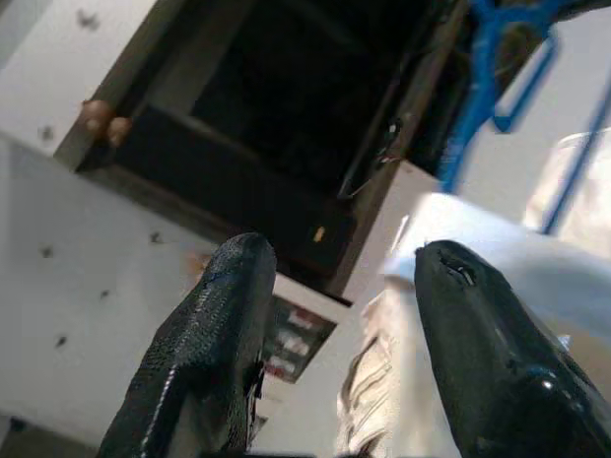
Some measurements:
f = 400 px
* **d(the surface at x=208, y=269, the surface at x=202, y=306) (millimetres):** 12
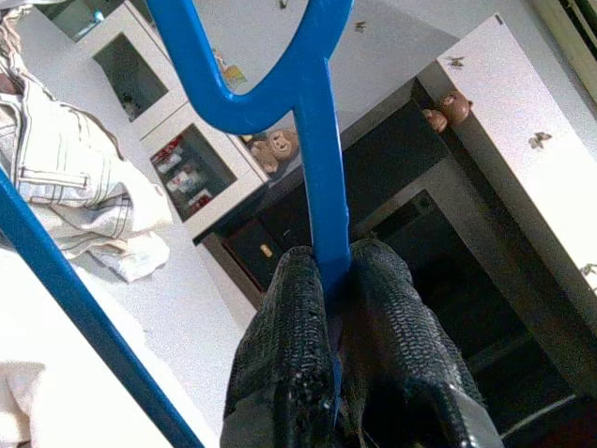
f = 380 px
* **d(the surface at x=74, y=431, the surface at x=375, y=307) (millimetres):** 201
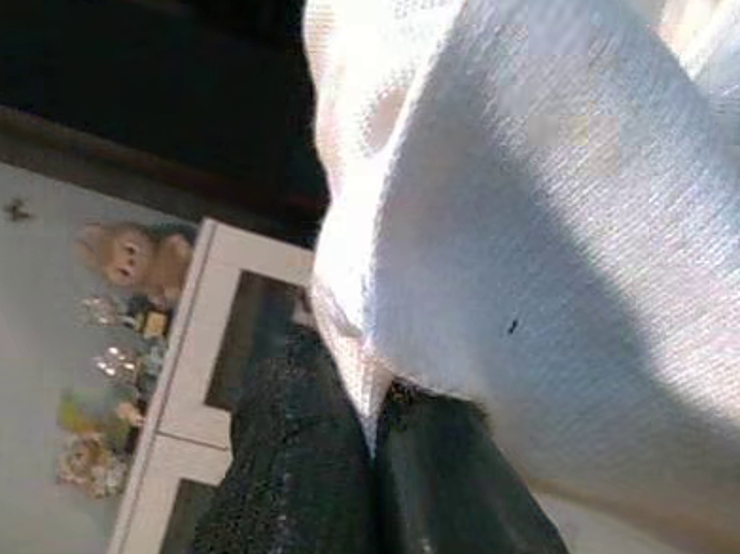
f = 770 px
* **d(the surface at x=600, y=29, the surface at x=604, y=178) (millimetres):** 14
